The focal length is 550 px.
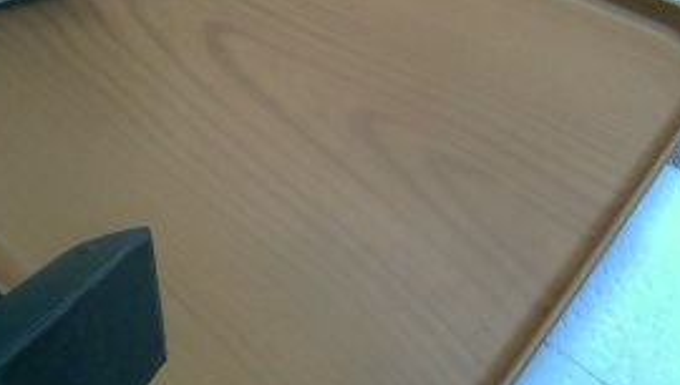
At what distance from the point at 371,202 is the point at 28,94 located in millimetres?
181

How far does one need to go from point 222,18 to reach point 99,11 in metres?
0.072

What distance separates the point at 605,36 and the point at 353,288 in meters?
0.159

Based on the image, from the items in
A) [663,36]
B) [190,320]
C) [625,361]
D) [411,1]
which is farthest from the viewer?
[411,1]

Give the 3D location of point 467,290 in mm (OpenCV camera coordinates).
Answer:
(44, 34, 187)

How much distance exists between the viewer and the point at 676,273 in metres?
0.180

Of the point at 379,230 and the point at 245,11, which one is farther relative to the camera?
the point at 245,11

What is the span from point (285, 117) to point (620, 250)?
0.145 meters

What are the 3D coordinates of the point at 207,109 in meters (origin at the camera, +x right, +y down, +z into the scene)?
(-0.058, -0.037, 0.252)

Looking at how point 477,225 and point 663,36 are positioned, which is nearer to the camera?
point 477,225

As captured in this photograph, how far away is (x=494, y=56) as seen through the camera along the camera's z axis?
0.241 metres

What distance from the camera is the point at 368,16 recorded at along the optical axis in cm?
26.7

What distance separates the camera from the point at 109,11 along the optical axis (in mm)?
301

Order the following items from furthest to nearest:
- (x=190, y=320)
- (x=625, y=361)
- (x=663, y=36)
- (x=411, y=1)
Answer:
1. (x=411, y=1)
2. (x=663, y=36)
3. (x=190, y=320)
4. (x=625, y=361)

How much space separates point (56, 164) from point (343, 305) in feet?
0.481

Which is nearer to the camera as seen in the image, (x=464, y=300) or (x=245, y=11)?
(x=464, y=300)

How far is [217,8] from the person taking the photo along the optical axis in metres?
0.289

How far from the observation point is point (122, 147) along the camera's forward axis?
248 millimetres

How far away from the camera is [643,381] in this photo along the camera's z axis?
164 millimetres

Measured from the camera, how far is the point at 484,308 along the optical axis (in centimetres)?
18.2

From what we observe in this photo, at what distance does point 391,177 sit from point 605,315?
3.65 inches

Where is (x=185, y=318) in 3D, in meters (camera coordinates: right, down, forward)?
(-0.055, 0.045, 0.198)

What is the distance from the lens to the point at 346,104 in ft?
0.788
